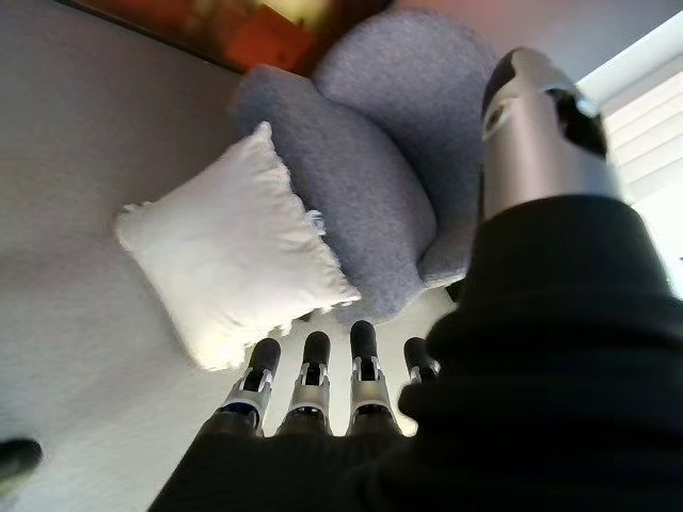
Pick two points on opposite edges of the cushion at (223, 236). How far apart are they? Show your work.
Actual size ≈ 32.7 cm
Edges: (192, 179), (272, 328)
Size in the image = √((272 − 192)² + (328 − 179)²) = 169 px
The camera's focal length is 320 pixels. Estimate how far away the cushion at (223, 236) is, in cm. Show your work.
Depth = focal length × actual size ÷ size in the image = 320 × 32.7 ÷ 169 = 61.9 cm
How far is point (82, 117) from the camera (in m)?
0.75
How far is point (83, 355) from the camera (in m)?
0.56
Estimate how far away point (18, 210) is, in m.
0.59
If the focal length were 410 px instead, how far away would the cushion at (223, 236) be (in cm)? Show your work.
Depth = focal length × actual size ÷ size in the image = 410 × 32.7 ÷ 169 = 79.3 cm
